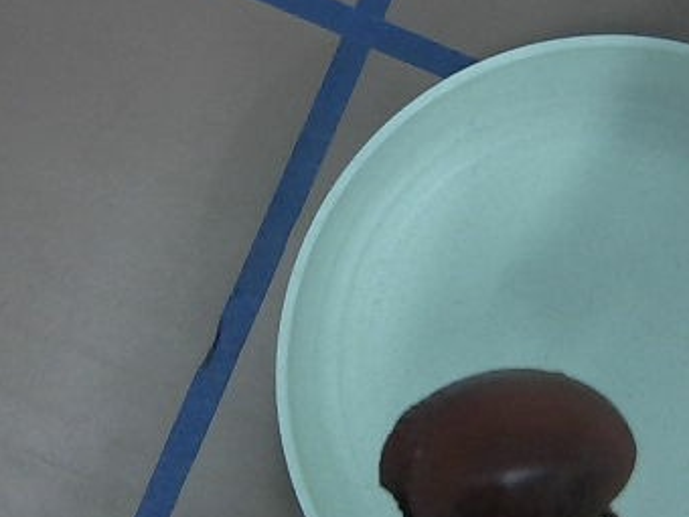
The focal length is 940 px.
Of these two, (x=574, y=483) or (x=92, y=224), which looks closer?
(x=574, y=483)

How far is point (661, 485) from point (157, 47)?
21.1 cm

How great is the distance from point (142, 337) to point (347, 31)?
4.54 inches

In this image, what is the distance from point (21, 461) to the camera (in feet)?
0.993

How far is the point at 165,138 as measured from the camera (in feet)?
0.977

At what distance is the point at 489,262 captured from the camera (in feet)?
0.962

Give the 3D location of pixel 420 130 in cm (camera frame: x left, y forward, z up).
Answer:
(-2.3, 27.6, 3.8)

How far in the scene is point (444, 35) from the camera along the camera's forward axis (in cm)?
29.4

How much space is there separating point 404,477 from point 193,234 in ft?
0.529

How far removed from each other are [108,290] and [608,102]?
6.55 inches

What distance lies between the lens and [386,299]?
0.962 feet

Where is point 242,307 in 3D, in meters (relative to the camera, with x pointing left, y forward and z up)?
(0.032, 0.299, -0.015)

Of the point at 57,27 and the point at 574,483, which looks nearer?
the point at 574,483

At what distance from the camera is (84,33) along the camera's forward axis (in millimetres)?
297

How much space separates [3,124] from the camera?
0.299 metres

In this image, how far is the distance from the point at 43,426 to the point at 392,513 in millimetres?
111

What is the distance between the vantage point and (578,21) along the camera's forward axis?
29.2 centimetres

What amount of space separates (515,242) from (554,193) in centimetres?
2.0

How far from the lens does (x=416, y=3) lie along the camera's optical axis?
11.56 inches

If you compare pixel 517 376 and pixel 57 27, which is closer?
pixel 517 376

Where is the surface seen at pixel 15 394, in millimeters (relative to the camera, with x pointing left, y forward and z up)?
(101, 302, -42)
